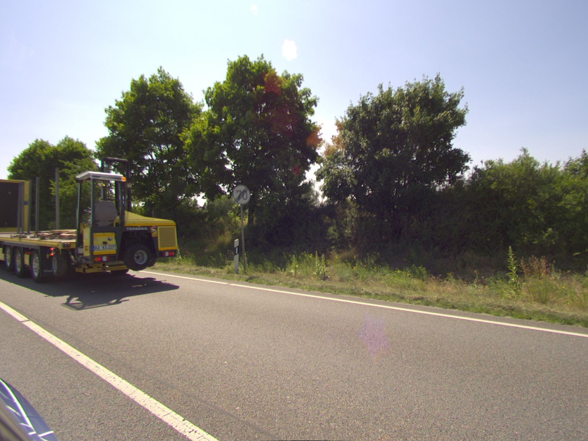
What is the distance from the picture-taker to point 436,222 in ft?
39.5

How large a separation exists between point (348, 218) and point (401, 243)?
238 centimetres

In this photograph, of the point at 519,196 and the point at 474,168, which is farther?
the point at 474,168

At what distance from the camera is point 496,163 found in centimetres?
1088

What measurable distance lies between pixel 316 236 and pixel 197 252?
24.3 ft

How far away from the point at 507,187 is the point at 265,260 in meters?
8.64

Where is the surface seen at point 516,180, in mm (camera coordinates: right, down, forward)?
(6544, -1135, 10532)

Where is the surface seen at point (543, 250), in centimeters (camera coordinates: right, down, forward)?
(682, 80, 978)

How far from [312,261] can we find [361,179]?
133 inches

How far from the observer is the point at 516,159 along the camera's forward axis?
1067cm

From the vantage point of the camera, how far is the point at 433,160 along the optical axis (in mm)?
13037

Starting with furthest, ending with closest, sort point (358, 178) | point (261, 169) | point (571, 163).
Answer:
point (261, 169)
point (358, 178)
point (571, 163)

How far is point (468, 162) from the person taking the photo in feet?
42.8

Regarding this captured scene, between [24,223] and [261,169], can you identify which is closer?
[261,169]

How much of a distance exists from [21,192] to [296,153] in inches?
527

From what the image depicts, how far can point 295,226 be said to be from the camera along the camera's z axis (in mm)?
15493

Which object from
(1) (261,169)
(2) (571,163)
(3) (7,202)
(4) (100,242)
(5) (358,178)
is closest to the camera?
(4) (100,242)

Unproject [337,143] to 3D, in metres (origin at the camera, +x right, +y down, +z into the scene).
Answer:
(1.76, -2.99, 14.70)

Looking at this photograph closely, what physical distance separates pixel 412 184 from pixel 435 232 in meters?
3.56

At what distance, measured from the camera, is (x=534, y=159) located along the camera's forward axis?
1013 cm

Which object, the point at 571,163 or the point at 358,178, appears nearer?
the point at 571,163

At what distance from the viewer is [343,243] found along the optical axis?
45.6ft

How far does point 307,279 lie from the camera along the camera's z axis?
428 inches
